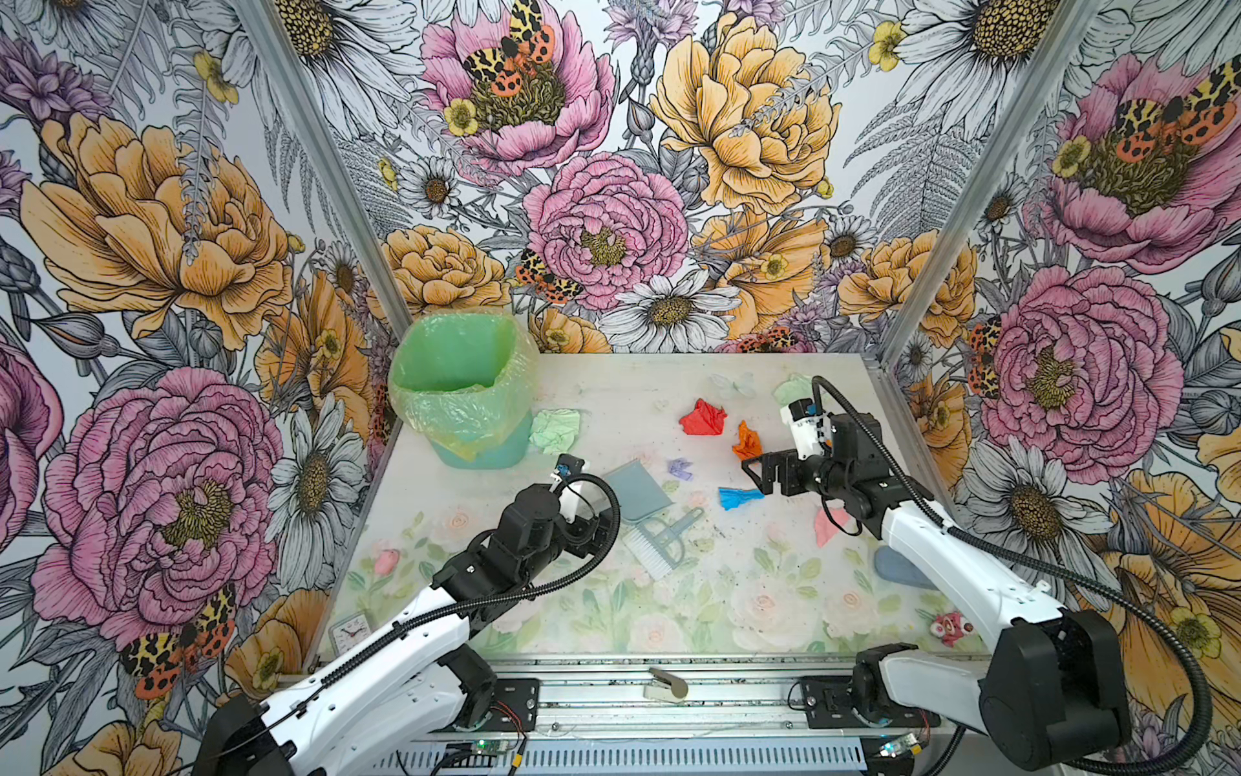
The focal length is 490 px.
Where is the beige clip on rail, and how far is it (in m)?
(669, 687), 0.754 m
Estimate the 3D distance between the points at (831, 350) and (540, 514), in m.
0.971
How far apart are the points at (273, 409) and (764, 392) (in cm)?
96.0
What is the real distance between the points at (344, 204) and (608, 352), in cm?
63.6
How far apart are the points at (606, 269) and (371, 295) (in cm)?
50.4
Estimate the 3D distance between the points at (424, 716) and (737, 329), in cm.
97.9
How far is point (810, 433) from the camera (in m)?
0.767
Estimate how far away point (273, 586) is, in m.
0.758
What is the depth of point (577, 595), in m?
0.862
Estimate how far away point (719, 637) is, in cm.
82.2
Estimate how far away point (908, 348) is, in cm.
121.1
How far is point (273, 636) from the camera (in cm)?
75.9
